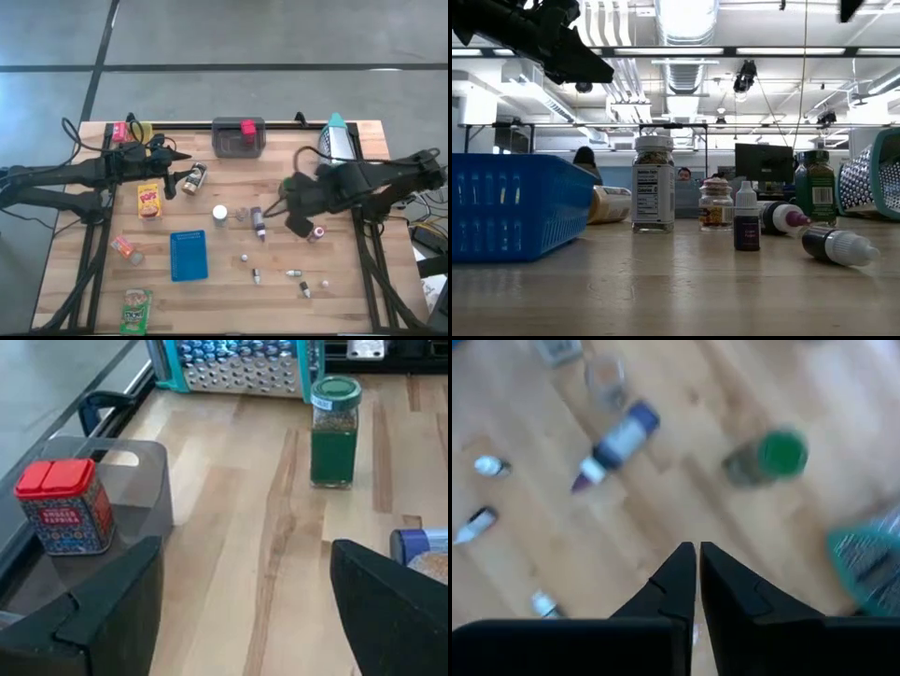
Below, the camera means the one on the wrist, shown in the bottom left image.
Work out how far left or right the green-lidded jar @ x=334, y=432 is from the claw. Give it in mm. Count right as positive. +105
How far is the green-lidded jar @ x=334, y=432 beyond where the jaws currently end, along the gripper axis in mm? 302
